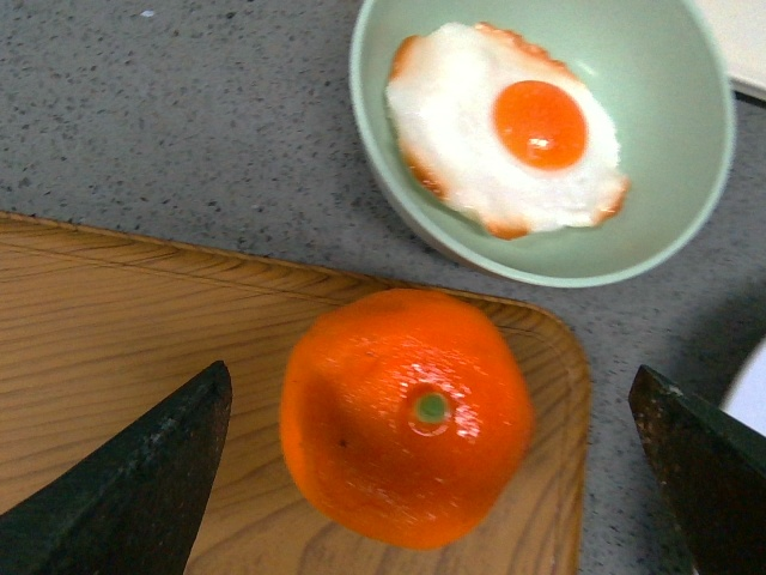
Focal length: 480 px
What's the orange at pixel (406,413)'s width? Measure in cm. 6.6
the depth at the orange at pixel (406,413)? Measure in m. 0.113
